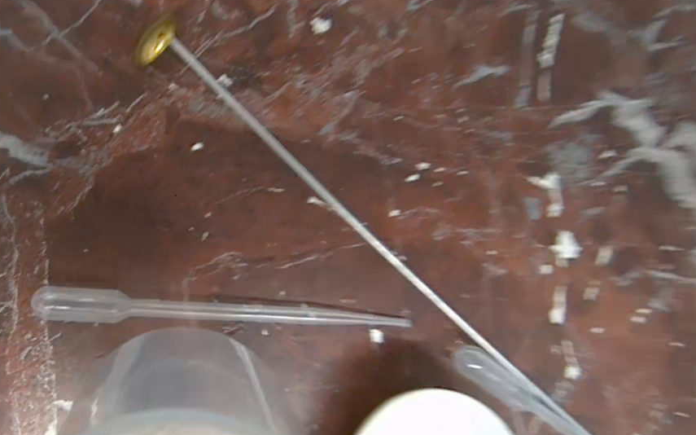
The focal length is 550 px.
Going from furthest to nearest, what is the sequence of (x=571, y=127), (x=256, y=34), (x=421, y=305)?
(x=571, y=127) > (x=421, y=305) > (x=256, y=34)

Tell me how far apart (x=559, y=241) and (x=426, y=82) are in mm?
80

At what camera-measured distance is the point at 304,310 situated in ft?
0.709

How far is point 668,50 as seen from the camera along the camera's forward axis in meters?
0.270

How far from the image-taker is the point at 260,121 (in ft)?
0.689

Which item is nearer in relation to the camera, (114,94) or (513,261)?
(114,94)

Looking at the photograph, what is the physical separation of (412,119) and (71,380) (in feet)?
0.529

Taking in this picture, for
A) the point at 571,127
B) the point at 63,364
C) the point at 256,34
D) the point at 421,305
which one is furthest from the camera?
the point at 571,127

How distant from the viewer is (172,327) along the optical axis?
19.7cm

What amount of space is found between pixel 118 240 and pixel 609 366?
202mm

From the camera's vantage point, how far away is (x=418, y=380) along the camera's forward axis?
233mm

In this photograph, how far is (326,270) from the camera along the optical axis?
0.219 m

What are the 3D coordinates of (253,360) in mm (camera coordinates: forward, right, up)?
(209, -37, -51)

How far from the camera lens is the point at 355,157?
0.223 meters

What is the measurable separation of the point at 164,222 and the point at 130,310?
3.4 cm

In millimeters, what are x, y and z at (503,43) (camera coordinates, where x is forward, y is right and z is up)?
(245, 56, 64)

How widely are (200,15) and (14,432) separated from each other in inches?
6.40

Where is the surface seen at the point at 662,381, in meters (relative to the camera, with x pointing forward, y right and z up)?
(0.270, 0.119, -0.062)

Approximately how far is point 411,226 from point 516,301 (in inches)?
2.02

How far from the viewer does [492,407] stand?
9.61 inches

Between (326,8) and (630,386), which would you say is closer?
(326,8)

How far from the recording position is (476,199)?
0.791ft

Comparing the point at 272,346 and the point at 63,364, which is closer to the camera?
the point at 63,364
